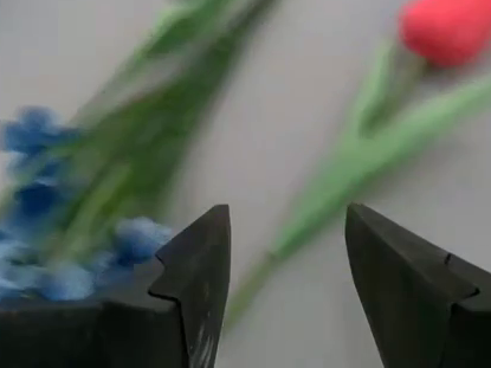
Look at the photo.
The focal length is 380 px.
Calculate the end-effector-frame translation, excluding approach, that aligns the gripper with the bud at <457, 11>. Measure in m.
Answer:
0.069 m to the right; 0.057 m up
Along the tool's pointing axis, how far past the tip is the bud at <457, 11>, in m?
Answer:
0.062 m
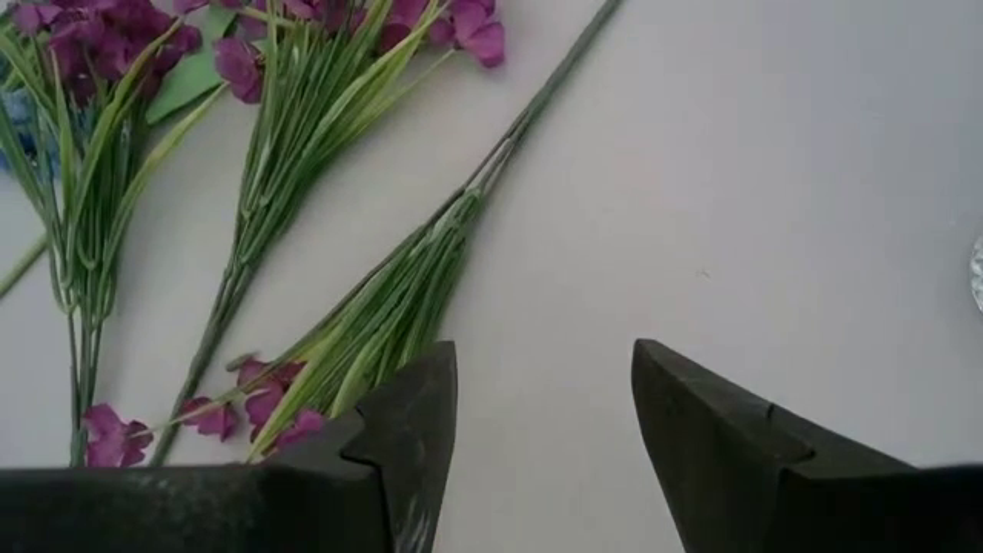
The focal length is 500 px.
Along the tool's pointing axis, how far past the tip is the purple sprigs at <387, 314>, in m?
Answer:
0.099 m
